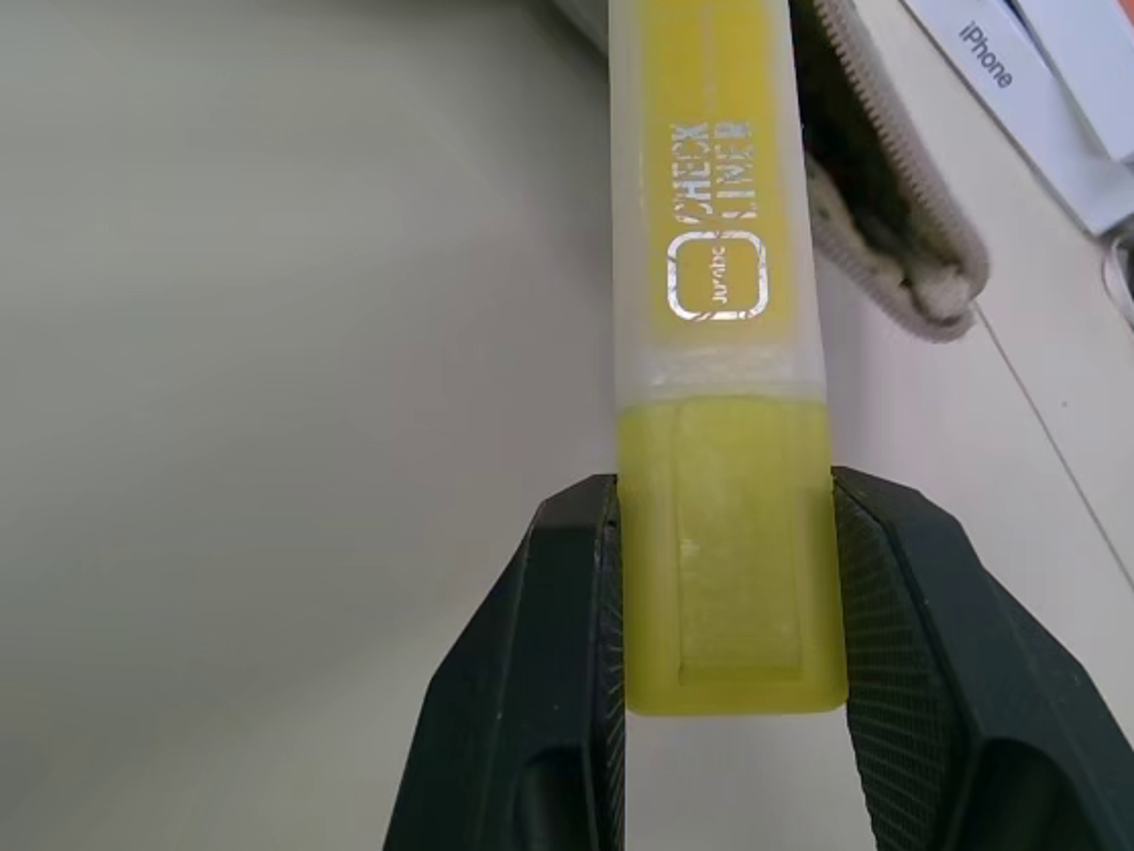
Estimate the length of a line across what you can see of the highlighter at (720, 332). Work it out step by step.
Real size: about 2.4 cm
Endpoints: (615, 336), (817, 329)
Size in the image = sqrt((817 - 615)^2 + (336 - 329)^2) = 202 px
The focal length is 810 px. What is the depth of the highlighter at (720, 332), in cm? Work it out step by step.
Depth = focal length * real size / size in the image = 810 * 2.4 / 202 = 9.6 cm
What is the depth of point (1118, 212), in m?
0.332
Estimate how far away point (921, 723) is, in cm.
6.4
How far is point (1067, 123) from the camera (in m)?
0.321
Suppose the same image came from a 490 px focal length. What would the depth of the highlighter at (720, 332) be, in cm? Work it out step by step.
Depth = focal length * real size / size in the image = 490 * 2.4 / 202 = 5.8 cm
